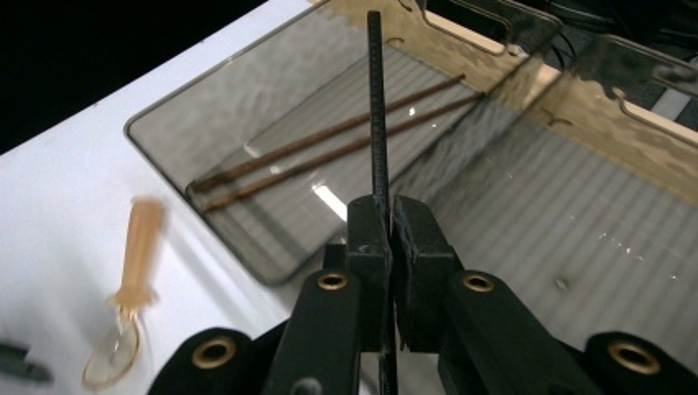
A straight line from the pale wooden handle at (130, 288) to the spot at (74, 63) would be 10.6 inches long.
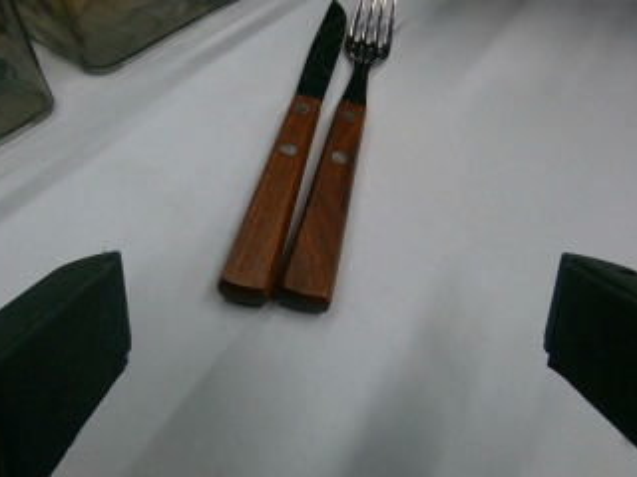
A straight line from the spot at (624, 134) to the knife at (275, 199) would be 6.8 inches long.
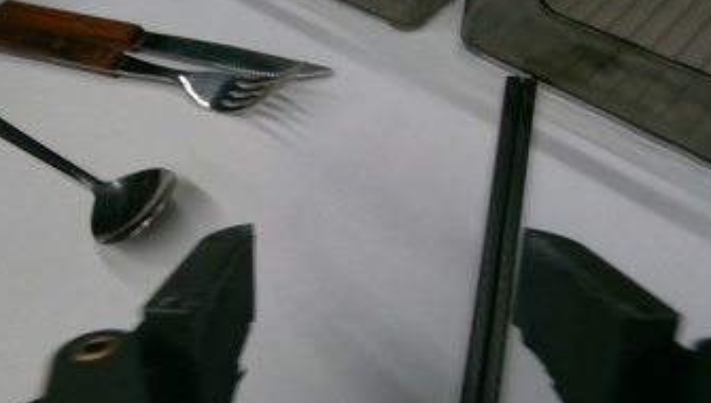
A straight line from the long black stick at (497, 276) to the spot at (9, 393) would be 6.5 inches long.
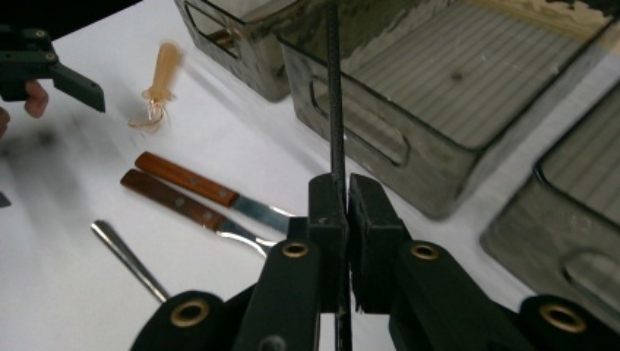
A straight line from the spot at (357, 136) to the spot at (236, 221) would be 4.1 inches long.
